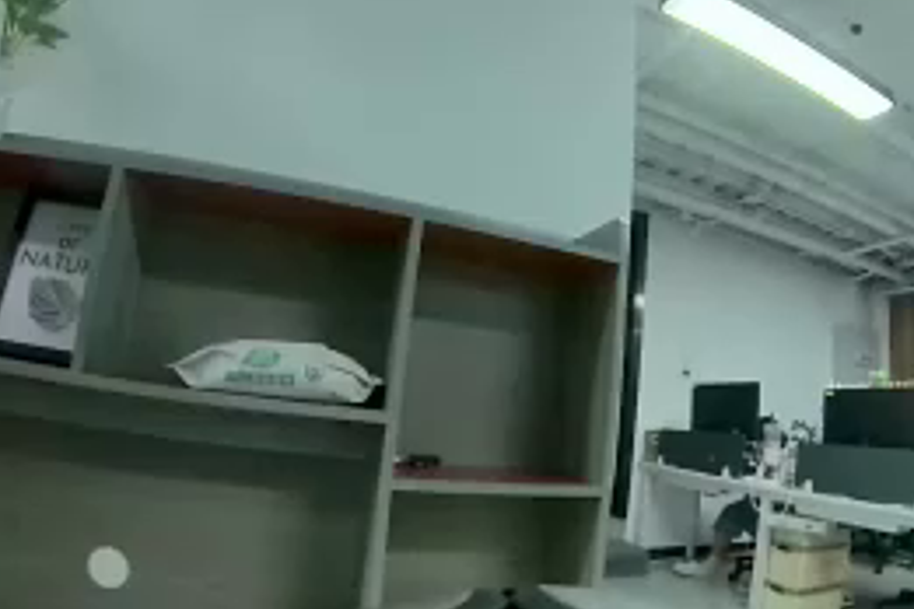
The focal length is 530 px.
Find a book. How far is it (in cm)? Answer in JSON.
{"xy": [47, 281], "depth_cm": 49.2}
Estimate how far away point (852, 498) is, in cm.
212.9
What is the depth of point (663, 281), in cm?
399.5
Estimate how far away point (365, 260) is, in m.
0.651
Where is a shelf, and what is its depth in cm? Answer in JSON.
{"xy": [201, 540], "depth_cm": 54.6}
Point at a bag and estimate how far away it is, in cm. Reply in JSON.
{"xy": [271, 369], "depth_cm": 49.5}
